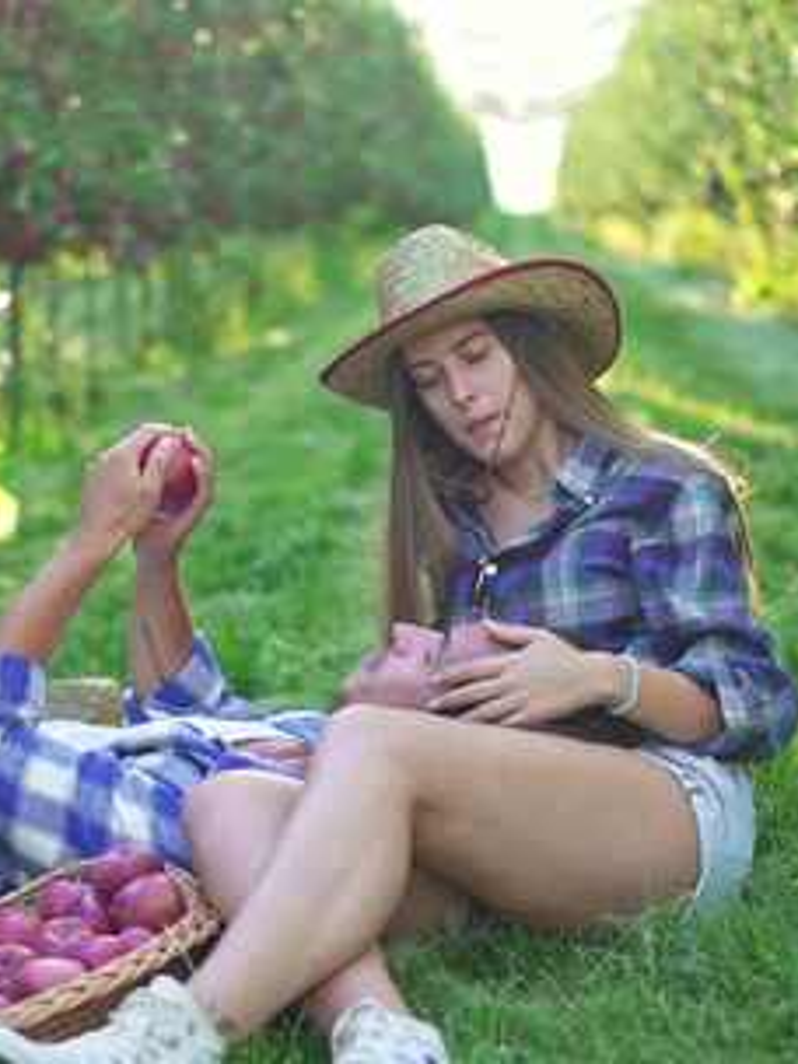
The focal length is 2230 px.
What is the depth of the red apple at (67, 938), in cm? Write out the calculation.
Edges: (36, 936), (94, 936)
Actual size ~ 7.8 cm
Size in the image = 94 - 36 = 58 px
Depth = focal length * actual size / size in the image = 2230 * 7.8 / 58 = 299.9 cm
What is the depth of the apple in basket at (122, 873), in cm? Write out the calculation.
Edges: (96, 892), (157, 858)
Actual size ~ 9.9 cm
Size in the image = sqrt((157 - 96)**2 + (892 - 858)**2) = 70 px
Depth = focal length * actual size / size in the image = 2230 * 9.9 / 70 = 315.4 cm
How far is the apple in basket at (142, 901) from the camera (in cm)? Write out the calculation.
Edges: (110, 903), (185, 903)
Actual size ~ 10.3 cm
Size in the image = 185 - 110 = 75 px
Depth = focal length * actual size / size in the image = 2230 * 10.3 / 75 = 306.3 cm
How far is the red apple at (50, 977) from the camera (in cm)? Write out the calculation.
Edges: (14, 991), (82, 963)
Actual size ~ 9.4 cm
Size in the image = sqrt((82 - 14)**2 + (991 - 963)**2) = 74 px
Depth = focal length * actual size / size in the image = 2230 * 9.4 / 74 = 283.3 cm
